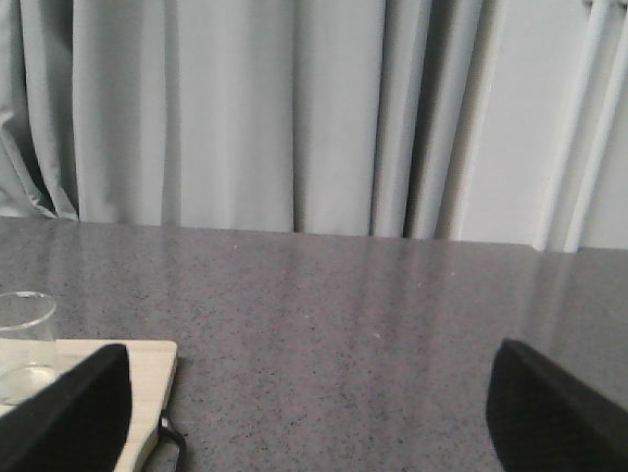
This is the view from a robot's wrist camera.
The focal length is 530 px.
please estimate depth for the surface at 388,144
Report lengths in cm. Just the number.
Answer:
72.8
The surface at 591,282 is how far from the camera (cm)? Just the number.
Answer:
67.1
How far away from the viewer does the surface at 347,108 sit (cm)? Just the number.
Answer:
71.1
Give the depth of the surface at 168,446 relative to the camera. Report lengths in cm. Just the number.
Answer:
35.2
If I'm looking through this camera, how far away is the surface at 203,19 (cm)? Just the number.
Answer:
69.2
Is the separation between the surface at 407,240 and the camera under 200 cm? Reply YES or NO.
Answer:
YES.
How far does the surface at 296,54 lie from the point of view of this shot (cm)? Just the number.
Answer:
69.6
